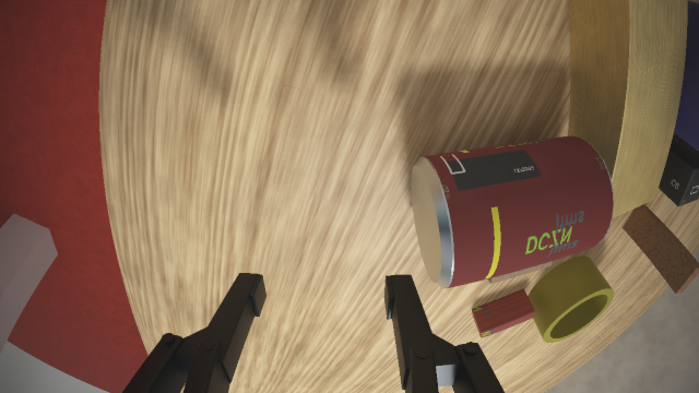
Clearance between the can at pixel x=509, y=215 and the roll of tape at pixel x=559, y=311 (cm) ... 10.4
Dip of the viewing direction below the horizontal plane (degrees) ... 55
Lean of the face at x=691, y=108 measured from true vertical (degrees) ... 0
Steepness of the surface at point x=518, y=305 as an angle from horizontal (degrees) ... 90
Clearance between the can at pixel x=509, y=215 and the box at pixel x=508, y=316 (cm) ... 11.4
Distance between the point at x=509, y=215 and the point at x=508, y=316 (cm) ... 19.2
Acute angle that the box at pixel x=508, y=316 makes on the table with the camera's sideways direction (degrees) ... 21
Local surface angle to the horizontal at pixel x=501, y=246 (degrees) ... 15
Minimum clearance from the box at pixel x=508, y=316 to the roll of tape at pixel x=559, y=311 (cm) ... 0.9
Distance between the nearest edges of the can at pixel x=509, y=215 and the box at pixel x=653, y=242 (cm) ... 15.0
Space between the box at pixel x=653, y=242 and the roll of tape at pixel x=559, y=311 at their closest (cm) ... 5.0
